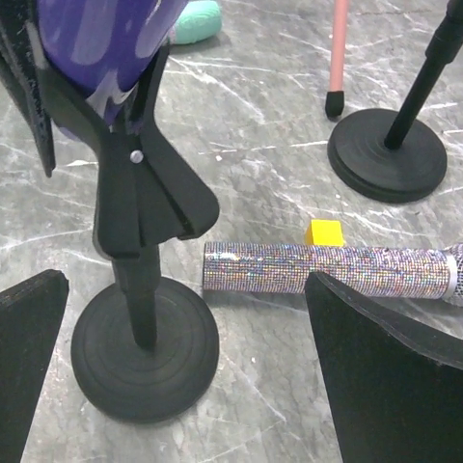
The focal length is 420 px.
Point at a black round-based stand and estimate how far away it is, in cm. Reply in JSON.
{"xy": [144, 385], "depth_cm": 30.1}
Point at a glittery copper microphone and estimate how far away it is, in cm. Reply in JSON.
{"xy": [456, 274], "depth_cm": 31.0}
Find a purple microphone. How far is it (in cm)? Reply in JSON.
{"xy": [104, 36], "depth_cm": 12.7}
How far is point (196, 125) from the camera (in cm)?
44.7
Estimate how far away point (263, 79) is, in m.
0.490
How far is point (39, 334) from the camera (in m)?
0.129
